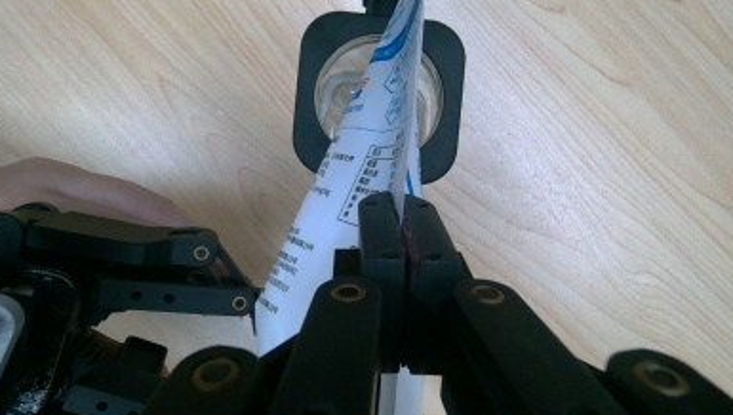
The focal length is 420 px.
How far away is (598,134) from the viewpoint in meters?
0.27

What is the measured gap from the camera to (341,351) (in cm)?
5.8

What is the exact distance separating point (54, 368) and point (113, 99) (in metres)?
0.19

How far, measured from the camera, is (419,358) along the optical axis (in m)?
0.08

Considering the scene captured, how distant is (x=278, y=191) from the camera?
0.863 ft

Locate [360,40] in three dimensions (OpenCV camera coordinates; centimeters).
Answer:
(-0.3, -7.4, 18.3)

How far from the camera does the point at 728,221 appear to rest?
0.28 meters

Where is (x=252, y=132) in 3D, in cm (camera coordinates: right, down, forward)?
(-7.3, -4.8, 26.2)

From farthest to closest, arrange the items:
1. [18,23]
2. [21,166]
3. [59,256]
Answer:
[18,23]
[21,166]
[59,256]

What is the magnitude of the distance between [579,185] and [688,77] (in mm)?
101

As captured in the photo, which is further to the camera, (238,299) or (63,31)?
(63,31)

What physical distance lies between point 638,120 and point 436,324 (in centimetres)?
26.5

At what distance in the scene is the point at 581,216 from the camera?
272mm

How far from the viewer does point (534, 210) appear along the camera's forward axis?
27.0 cm

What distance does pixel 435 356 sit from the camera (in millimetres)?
82

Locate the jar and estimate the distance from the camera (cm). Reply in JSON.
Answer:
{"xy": [431, 98], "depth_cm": 18.9}

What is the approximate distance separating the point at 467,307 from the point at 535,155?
226 millimetres

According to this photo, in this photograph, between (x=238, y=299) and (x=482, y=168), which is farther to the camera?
(x=482, y=168)
